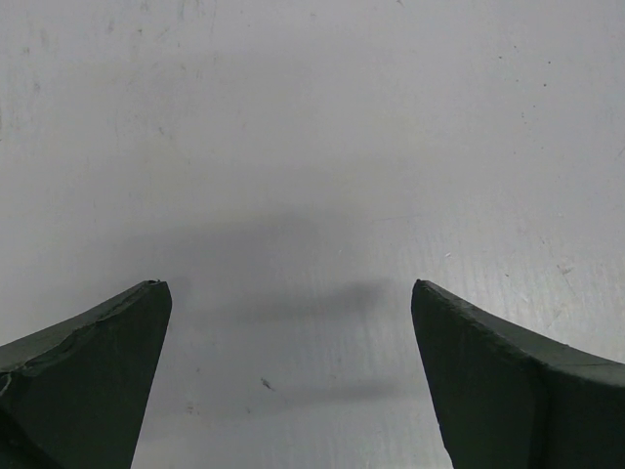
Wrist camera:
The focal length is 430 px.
Operator: Compare point <472, 434> with point <467, 46>: which one is closer to the camera?
a) point <467, 46>
b) point <472, 434>
Robot: b
Operator: What's the length of the vector from point <467, 46> to point <527, 168>?
a) 12.9 cm
b) 46.7 cm
c) 6.8 cm
d) 24.5 cm
Robot: c
Operator: So how far away from us is point <527, 168> in this picture?
a) 19.8 cm
b) 60.3 cm
c) 34.6 cm
Robot: a
Operator: So is point <520, 432> further from the camera than 16 cm, would you say?
a) No
b) Yes
Robot: a
Operator: Report the depth value at point <192, 266>.
a) 33.6 cm
b) 20.7 cm
Robot: b
Operator: how far away is point <518, 268> from the camera in this shot
a) 27.1 cm
b) 19.1 cm
Robot: b
Operator: Give me the range from the camera to point <560, 403>.
a) 6.8 cm
b) 4.3 cm
c) 2.7 cm
Robot: a
